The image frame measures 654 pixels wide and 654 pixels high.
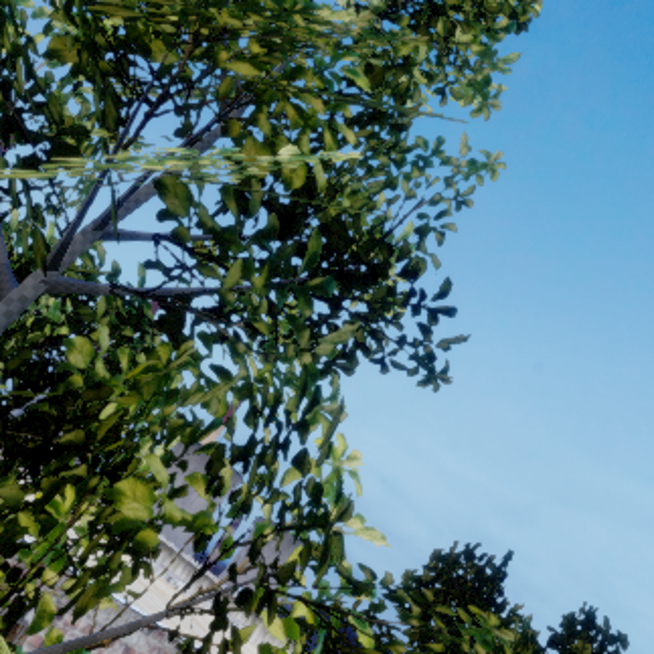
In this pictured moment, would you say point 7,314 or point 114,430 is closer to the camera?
point 7,314

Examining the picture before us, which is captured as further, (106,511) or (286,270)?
(286,270)

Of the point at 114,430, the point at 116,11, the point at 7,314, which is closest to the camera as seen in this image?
the point at 116,11

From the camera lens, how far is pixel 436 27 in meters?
5.28

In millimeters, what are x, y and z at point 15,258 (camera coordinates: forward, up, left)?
(5306, 566, 2344)

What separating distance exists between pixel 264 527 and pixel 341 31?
2.37 meters

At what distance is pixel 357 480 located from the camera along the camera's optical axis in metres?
3.63

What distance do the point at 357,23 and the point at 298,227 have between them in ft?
6.34

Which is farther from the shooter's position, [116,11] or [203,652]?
[116,11]

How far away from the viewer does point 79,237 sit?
179 inches

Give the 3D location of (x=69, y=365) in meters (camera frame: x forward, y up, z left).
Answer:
(5.22, -0.25, 1.88)

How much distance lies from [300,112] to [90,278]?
8.77 feet

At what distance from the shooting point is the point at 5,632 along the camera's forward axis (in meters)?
23.7

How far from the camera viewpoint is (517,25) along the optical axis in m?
6.47

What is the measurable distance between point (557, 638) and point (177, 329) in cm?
982

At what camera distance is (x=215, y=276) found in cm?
414

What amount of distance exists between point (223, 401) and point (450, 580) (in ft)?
25.0

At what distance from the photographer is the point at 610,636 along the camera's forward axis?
450 inches

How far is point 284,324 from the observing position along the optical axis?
5.83 meters

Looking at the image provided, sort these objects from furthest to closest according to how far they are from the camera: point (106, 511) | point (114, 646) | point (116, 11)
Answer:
point (114, 646) > point (106, 511) > point (116, 11)

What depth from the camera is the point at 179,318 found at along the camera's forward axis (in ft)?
16.9

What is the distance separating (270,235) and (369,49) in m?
3.19

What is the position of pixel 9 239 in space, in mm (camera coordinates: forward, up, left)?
(5301, 706, 2393)
